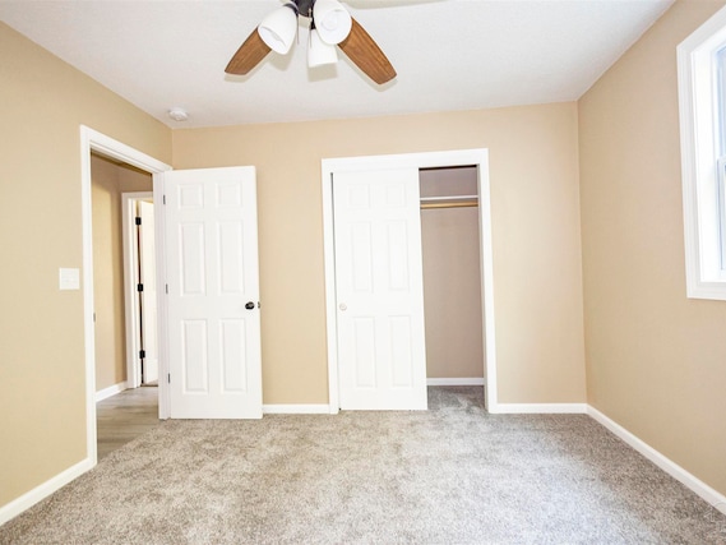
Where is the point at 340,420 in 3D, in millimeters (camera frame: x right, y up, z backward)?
(-185, -1191, -3049)

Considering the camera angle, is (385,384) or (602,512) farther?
(385,384)

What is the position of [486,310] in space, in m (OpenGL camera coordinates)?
(1.02, -0.32, -3.11)

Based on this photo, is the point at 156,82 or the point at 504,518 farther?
the point at 156,82

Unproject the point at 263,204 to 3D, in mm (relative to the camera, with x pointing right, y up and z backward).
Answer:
(-871, 592, -3321)

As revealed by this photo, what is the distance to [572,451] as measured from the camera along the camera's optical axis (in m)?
2.39

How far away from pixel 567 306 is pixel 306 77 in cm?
264

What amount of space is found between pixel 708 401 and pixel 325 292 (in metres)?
2.48

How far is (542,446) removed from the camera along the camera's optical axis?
2477 millimetres

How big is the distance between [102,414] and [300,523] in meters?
2.65

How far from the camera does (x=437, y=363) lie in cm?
405

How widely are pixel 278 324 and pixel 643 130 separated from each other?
9.57 ft

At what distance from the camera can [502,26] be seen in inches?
81.8

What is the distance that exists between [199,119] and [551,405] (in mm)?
3767

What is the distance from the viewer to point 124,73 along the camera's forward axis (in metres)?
2.48

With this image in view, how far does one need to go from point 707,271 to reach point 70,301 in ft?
11.3

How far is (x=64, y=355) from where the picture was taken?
225 cm

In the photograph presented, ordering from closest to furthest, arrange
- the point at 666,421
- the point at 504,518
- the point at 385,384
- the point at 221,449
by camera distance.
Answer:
the point at 504,518, the point at 666,421, the point at 221,449, the point at 385,384

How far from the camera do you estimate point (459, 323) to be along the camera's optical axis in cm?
404

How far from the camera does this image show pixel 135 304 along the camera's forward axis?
4300 millimetres

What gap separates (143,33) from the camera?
2096 mm

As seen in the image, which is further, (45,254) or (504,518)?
(45,254)

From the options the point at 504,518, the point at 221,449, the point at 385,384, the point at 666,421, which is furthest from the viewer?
the point at 385,384
